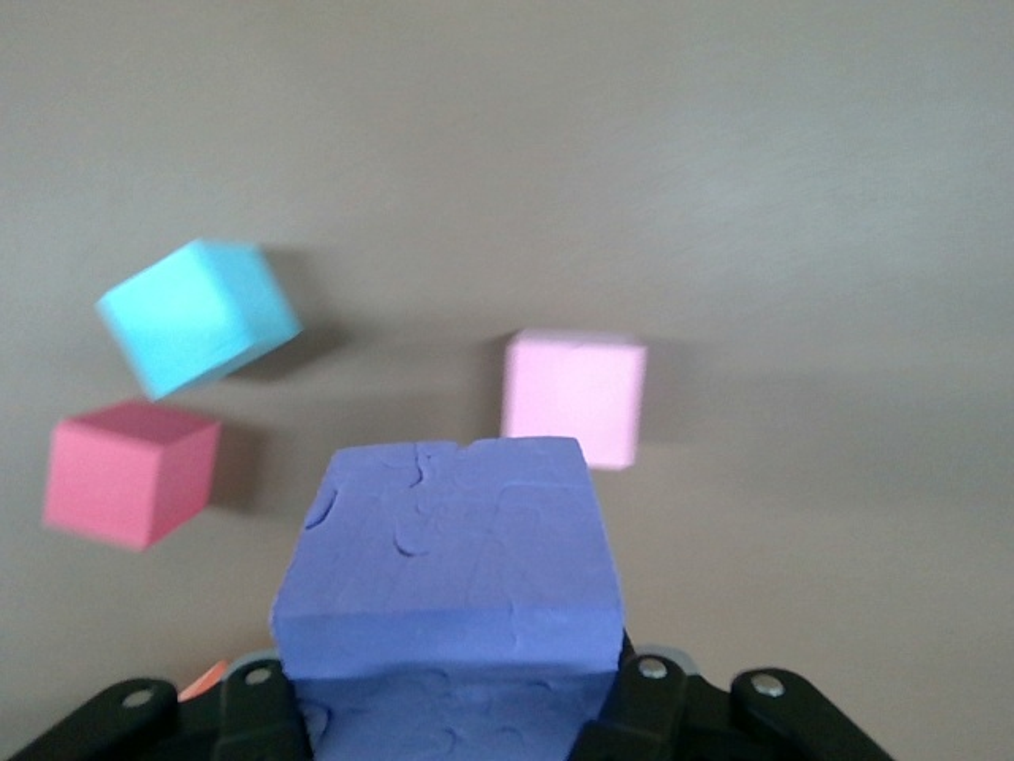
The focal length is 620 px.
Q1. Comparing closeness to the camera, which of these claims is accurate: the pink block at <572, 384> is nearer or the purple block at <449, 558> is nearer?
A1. The purple block is nearer.

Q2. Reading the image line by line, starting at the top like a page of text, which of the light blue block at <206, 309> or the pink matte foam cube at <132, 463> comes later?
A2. The pink matte foam cube.

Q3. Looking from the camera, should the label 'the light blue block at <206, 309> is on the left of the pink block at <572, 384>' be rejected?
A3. No.

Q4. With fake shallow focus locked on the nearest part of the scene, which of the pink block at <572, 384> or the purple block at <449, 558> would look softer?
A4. The pink block.

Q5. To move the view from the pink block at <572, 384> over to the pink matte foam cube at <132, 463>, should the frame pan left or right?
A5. Left.

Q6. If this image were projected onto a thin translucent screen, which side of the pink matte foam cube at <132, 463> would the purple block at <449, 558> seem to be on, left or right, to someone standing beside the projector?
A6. Right.

